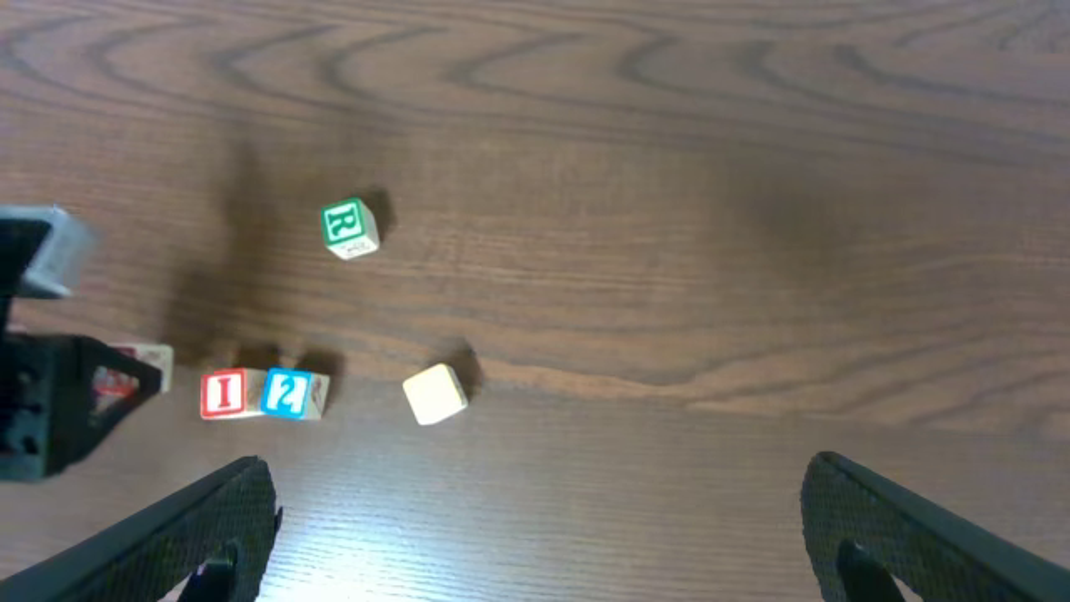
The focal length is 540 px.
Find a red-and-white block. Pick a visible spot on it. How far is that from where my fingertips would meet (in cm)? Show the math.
Where the fingertips would meet: pixel (528, 497), depth ≈ 9.5 cm
Red-and-white block: pixel (231, 387), depth ≈ 35.3 cm
Ahead = object depth − fingertip depth = 35.3 − 9.5 = 25.8 cm
Right of the fingertips ≈ -19.5 cm
Down from the fingertips ≈ 2.3 cm
Total distance = √(ahead² + right² + down²) = √(25.8² + (-19.5)² + 2.3²) = 32.4 cm
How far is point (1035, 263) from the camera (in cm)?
37.6
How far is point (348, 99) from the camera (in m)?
0.432
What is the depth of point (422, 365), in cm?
38.2
